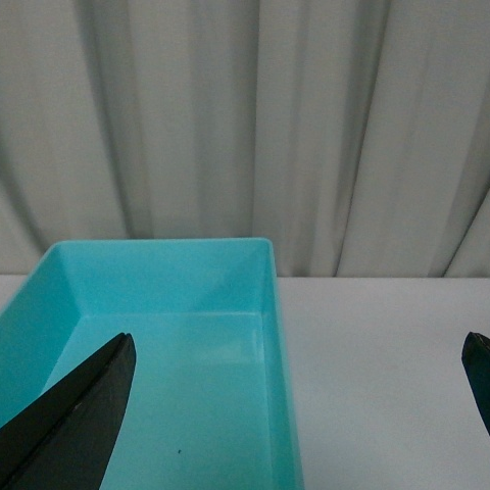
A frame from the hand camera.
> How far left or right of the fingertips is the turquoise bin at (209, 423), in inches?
2.0 inches to the left, more or less.
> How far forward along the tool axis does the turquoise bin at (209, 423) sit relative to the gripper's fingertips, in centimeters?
The turquoise bin at (209, 423): 16.4 centimeters.
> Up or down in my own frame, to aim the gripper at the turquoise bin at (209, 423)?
Move down.
